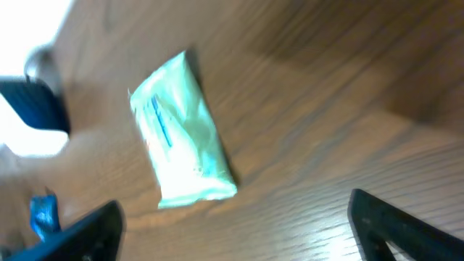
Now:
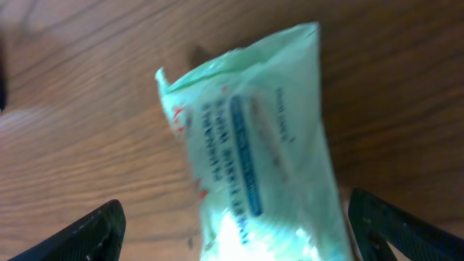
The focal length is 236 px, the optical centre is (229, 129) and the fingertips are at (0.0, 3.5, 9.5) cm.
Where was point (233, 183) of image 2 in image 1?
[158, 134]
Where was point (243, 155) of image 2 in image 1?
[160, 119]
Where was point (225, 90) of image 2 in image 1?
[148, 92]
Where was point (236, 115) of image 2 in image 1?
[154, 101]
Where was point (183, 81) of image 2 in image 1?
[135, 92]
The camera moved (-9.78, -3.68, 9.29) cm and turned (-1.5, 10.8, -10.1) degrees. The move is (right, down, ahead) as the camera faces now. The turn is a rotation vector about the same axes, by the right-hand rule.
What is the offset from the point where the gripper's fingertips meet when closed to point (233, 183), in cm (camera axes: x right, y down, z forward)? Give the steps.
Same point in image 1: (158, 134)
Lens distortion: small
Corrected for the turn = (158, 134) rotated by (1.5, -10.8, 10.1) degrees = (107, 110)
Parallax in x = 107 - 233 = -126 px
Pixels from centre = 107 - 229 = -122 px
Depth = (focal length * move right - pixels from centre * move ahead) / parallax = (236 * (-9.78) - (-122) * 9.29) / (-126) = (-2308.08 - (-1133.38)) / (-126) = -1174.7 / (-126) = 9.3 cm
Right of the camera = (x - centre x) * depth / focal length = (233 - 229) * 9.3 / 236 = 0.2 cm
Down from the camera = (y - centre y) * depth / focal length = (183 - 129) * 9.3 / 236 = 2.1 cm
From the fingertips = (right, down, depth) - fingertips = (0.2, 2.1, 9.3) - (0.0, 3.5, 9.5) = (0.2, -1.4, -0.2) cm
Between the fingers? maybe
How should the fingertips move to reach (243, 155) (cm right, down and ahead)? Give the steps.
Same point in image 1: (160, 119)
Lens distortion: small
Corrected for the turn = (160, 119) rotated by (1.5, -10.8, 10.1) degrees = (112, 95)
Parallax in x = 112 - 243 = -131 px
Pixels from centre = 112 - 229 = -117 px
Depth = (focal length * move right - pixels from centre * move ahead) / parallax = (236 * (-9.78) - (-117) * 9.29) / (-131) = (-2308.08 - (-1086.93)) / (-131) = -1221.15 / (-131) = 9.3 cm
Right of the camera = (x - centre x) * depth / focal length = (243 - 229) * 9.3 / 236 = 0.6 cm
Down from the camera = (y - centre y) * depth / focal length = (155 - 129) * 9.3 / 236 = 1.0 cm
From the fingertips = (right, down, depth) - fingertips = (0.6, 1.0, 9.3) - (0.0, 3.5, 9.5) = (0.6, -2.5, -0.2) cm
Between the fingers? no
